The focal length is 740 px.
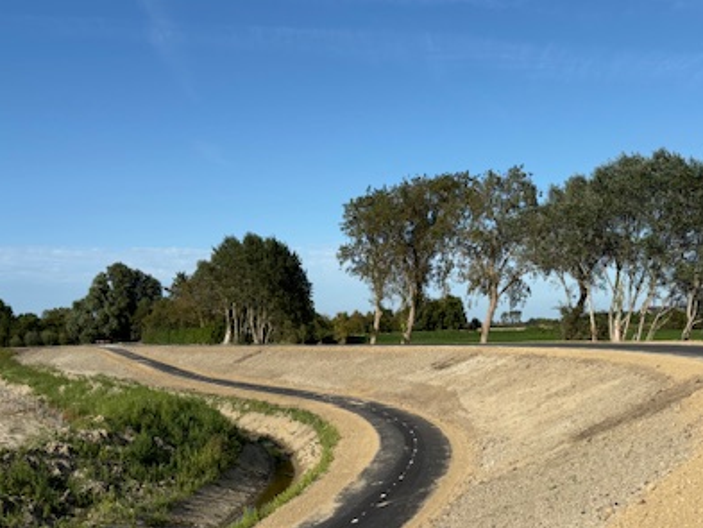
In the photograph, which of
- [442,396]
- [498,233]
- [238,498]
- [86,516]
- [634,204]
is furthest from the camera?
[498,233]

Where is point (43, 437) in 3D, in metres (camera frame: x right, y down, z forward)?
(-15.30, 8.80, 38.46)

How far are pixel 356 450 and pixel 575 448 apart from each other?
13.4 meters

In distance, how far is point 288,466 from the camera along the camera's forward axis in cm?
4184

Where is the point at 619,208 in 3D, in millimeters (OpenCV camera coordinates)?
(24493, -5089, 65616)

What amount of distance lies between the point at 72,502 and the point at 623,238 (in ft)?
174

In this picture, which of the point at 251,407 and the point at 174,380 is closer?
the point at 251,407

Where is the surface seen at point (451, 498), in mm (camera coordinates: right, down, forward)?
(3598, 8457, 25761)

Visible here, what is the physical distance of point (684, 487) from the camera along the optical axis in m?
15.3

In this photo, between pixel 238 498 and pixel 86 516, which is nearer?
pixel 86 516

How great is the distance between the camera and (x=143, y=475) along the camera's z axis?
34123 mm

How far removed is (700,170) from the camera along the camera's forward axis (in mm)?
63465

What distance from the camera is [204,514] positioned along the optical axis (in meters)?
31.0

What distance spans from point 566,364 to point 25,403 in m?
48.3

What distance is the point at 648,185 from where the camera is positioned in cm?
6397

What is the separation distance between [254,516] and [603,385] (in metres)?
20.3

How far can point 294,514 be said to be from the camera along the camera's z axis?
2684 cm

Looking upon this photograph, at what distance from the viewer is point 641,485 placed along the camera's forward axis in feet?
56.6

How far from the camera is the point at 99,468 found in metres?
33.5

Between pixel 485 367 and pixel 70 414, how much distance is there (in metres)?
30.8

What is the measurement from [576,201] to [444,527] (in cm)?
5171

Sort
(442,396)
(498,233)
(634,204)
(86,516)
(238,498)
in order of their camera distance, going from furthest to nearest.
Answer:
(498,233) > (634,204) > (442,396) > (238,498) > (86,516)

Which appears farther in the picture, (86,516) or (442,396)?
(442,396)
